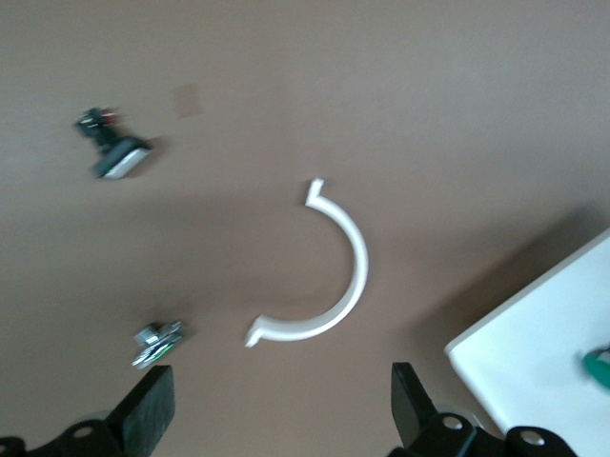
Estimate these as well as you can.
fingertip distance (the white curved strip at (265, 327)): 251 mm
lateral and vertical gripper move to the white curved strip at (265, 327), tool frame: 37 mm left, then 65 mm down
